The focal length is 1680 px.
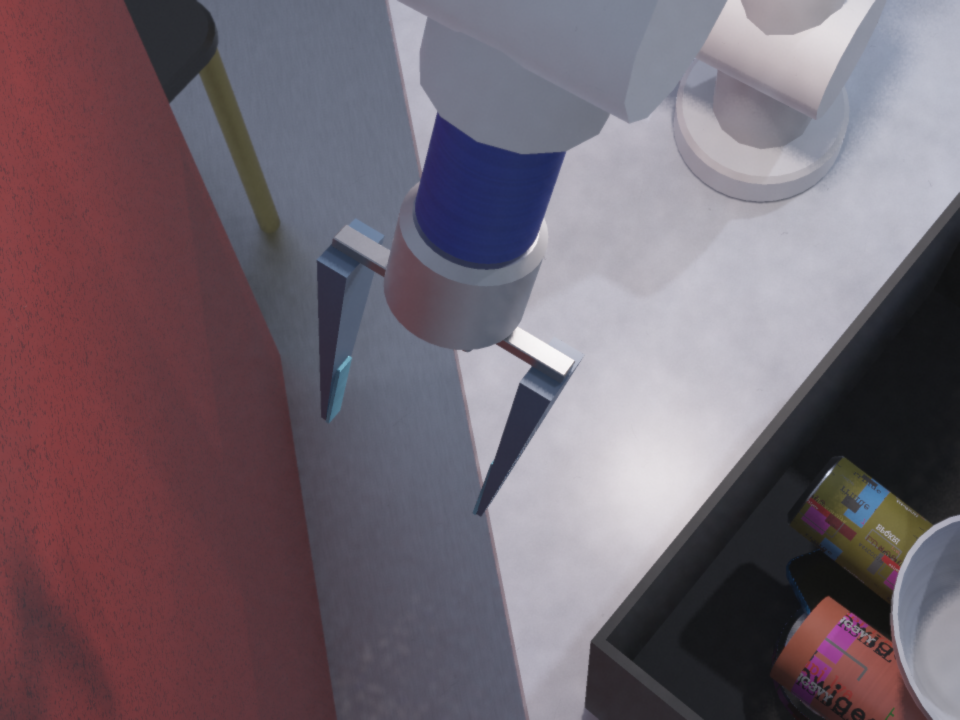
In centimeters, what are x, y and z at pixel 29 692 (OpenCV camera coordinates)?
(-18.7, 13.8, 69.5)

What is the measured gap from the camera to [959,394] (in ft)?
3.695

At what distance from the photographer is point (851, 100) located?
121.0 centimetres

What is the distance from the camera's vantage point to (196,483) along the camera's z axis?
4.057 feet

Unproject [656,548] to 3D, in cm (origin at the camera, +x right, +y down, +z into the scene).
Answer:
(11.6, 12.4, 110.2)

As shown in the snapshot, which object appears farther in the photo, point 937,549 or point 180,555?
point 180,555

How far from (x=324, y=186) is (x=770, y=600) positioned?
121.2 centimetres

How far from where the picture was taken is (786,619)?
42.47 inches

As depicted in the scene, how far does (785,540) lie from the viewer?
1.097 m

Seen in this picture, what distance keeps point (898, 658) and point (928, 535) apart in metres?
0.074

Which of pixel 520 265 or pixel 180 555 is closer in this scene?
pixel 520 265

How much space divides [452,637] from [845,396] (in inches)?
36.57

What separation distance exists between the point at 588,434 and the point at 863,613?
219 millimetres

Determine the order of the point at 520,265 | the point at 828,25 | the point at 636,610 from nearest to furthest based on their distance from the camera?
the point at 520,265, the point at 636,610, the point at 828,25

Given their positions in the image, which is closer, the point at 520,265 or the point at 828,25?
the point at 520,265

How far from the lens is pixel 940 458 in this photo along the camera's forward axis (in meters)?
1.111

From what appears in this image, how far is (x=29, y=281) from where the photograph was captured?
2.736ft

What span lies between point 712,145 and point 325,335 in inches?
19.98

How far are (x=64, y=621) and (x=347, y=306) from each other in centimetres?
20.6

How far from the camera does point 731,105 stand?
113.0cm

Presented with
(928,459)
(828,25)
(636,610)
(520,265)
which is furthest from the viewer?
(928,459)

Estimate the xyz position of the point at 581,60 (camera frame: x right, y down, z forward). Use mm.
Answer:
(31, -90, 505)

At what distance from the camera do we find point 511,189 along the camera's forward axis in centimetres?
59.7
